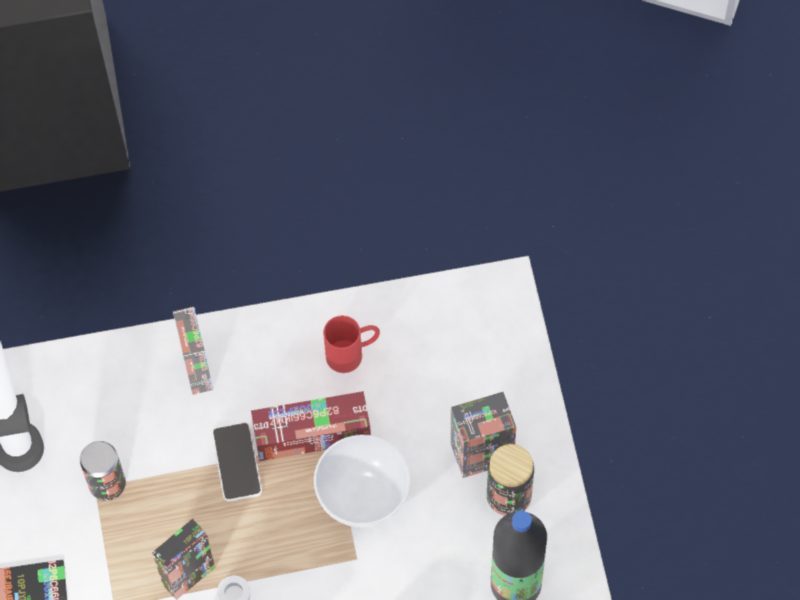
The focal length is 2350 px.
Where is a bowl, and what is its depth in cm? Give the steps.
Pixel: (362, 481)
Edge pixels: (314, 481), (409, 481)
Size in pixels = 409 − 314 = 95 px
Physical size ≈ 16.4 cm
Depth = focal length × physical size / size in pixels = 2350 × 16.4 / 95 = 405.7 cm
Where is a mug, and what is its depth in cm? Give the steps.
Pixel: (345, 343)
Edge pixels: (328, 365), (357, 322)
Size in pixels = √((357 − 328)² + (365 − 322)²) = 52 px
Physical size ≈ 9.6 cm
Depth = focal length × physical size / size in pixels = 2350 × 9.6 / 52 = 433.8 cm
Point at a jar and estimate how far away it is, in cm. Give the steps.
Pixel: (510, 479)
Edge pixels: (487, 478), (532, 482)
Size in pixels = √((532 − 487)² + (482 − 478)²) = 45 px
Physical size ≈ 7.7 cm
Depth = focal length × physical size / size in pixels = 2350 × 7.7 / 45 = 402.1 cm
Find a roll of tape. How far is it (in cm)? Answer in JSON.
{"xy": [233, 582], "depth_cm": 400.4}
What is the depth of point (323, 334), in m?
4.112
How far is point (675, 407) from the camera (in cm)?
511.6
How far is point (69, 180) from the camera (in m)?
5.384
